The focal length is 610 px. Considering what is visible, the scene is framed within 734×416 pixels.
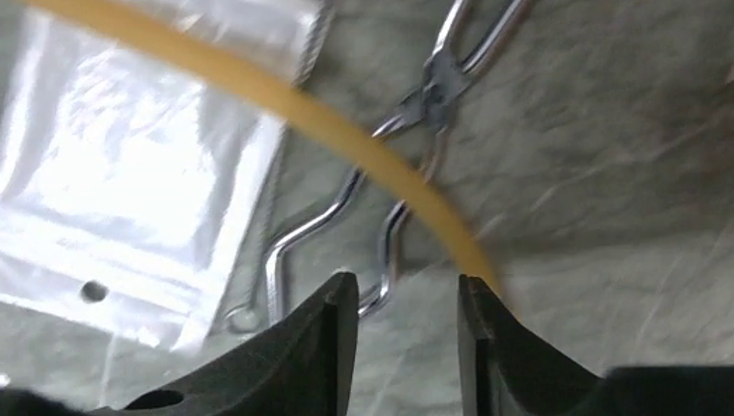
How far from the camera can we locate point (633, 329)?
0.177 m

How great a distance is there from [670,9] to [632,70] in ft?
0.056

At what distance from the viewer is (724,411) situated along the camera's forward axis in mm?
32

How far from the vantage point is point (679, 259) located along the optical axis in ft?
0.556

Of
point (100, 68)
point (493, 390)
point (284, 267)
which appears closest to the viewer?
point (493, 390)

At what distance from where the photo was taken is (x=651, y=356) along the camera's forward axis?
18.1 cm

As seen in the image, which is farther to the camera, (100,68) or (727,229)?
(727,229)

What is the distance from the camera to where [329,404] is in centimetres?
13.0

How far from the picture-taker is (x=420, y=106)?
5.93 inches

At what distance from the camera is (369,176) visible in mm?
156

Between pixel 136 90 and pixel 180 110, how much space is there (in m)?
0.010

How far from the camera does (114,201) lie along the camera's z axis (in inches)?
6.08

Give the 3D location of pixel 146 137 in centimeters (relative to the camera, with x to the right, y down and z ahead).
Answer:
(-5.1, -1.7, 14.9)

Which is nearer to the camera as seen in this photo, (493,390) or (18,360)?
(493,390)

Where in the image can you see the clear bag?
(141, 183)

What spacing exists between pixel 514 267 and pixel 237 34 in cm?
9.4

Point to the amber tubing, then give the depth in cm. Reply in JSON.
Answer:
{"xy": [246, 63], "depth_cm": 14.2}

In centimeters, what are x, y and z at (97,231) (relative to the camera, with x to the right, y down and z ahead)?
(-6.6, 0.6, 15.7)

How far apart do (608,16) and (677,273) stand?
0.258ft
